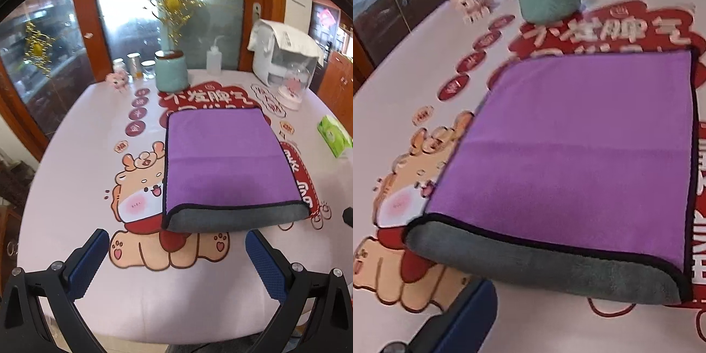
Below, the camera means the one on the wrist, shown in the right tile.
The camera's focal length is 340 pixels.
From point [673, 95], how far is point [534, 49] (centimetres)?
25.7 cm

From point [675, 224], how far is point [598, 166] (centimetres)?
10.2 cm

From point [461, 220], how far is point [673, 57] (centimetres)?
34.2 cm

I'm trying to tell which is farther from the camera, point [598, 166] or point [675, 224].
point [598, 166]

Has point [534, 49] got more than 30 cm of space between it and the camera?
yes

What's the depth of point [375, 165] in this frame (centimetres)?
48.2 cm

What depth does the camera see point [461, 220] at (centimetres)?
35.6 cm

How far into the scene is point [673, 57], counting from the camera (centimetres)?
40.6 cm

